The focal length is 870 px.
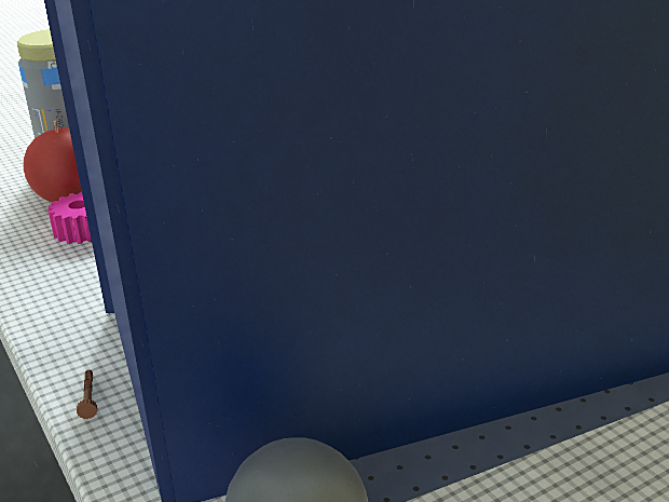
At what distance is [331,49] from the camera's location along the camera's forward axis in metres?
0.360

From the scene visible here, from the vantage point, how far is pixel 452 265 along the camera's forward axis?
0.435 meters

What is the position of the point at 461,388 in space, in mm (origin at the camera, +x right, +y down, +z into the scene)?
(70, 75, 478)

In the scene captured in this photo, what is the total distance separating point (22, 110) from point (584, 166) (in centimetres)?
73.9

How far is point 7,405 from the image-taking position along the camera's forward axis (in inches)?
76.95

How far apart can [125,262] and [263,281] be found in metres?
0.064

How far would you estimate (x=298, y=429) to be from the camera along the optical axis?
1.478 ft

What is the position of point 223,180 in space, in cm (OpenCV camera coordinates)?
(-4.8, -3.0, 37.0)

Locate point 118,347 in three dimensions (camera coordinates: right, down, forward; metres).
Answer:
(-0.144, 0.064, 0.573)

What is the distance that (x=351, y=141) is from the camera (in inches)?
15.09

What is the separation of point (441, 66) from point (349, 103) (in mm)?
45

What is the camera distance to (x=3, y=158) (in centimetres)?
86.2

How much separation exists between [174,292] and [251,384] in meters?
0.069

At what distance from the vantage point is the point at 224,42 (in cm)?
34.3

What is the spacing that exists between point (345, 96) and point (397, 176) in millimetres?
49

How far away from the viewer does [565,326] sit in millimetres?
483

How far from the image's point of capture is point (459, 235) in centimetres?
42.8
